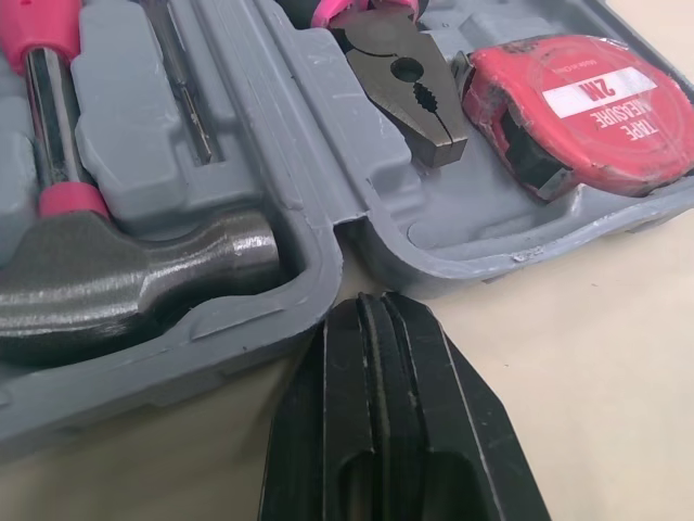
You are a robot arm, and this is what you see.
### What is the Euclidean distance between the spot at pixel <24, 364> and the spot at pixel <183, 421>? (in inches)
1.2 inches.

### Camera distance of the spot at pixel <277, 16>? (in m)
0.114 meters.

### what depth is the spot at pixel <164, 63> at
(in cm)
10.8 centimeters.

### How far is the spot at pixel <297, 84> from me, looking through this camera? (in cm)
10.4 centimeters.

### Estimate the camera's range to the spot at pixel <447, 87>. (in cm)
11.1 centimeters.

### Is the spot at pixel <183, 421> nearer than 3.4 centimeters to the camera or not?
No.

